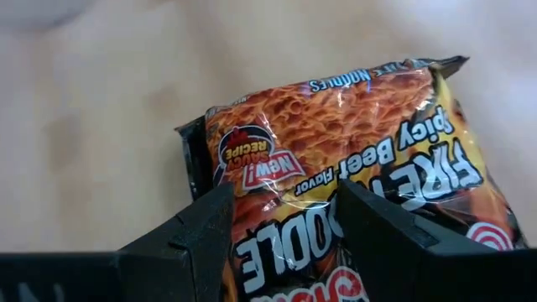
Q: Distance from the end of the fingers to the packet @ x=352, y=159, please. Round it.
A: roughly 3 centimetres
